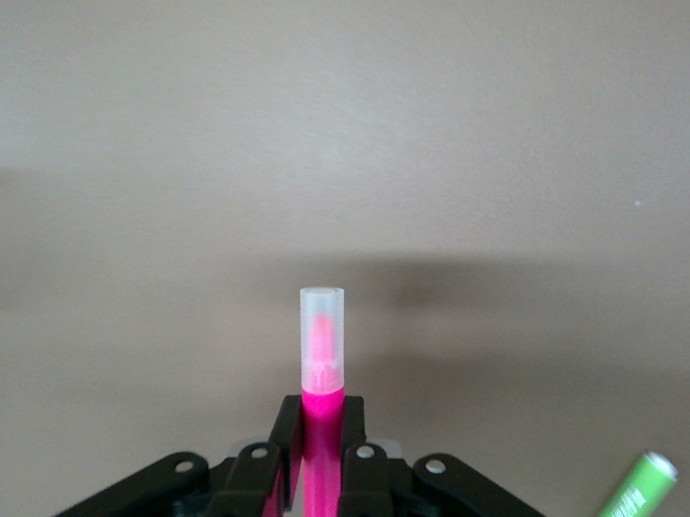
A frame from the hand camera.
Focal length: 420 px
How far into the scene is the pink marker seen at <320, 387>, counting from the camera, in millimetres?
143
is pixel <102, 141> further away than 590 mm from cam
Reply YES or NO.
NO
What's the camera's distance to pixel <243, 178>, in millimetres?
252
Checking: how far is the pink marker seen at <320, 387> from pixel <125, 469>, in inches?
9.1
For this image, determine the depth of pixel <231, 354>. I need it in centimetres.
27.0
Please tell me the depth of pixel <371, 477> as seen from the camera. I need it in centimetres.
10.5
